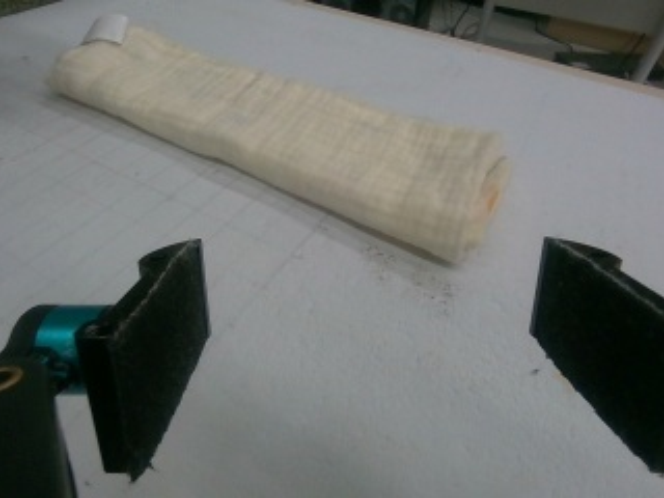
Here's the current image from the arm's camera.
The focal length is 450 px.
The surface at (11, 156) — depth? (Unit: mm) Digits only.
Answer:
257
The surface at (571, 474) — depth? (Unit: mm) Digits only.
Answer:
153
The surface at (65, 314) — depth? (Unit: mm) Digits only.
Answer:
74
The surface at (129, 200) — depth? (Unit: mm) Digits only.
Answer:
236
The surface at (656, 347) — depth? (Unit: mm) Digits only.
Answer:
68
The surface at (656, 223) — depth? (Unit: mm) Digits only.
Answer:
253
